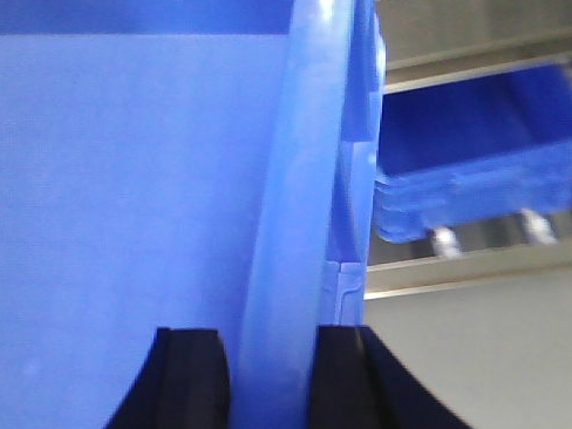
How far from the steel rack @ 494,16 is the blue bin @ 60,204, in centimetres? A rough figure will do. Looks like 36 cm.
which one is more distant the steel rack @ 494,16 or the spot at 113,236 The steel rack @ 494,16, I'd say.
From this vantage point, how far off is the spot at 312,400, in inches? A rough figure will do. I'd say 4 in.
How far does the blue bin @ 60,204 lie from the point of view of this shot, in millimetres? Maybe 311 mm.
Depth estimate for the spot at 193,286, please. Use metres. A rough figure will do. About 0.28 m.
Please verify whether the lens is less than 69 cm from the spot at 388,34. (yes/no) yes
